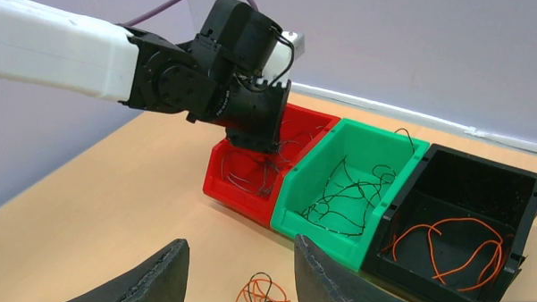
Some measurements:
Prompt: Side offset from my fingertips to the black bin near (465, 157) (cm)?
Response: 25.0 cm to the right

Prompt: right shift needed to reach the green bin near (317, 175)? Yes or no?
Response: yes

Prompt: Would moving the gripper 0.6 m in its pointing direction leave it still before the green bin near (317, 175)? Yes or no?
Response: no

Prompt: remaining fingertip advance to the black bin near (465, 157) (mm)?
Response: 211 mm

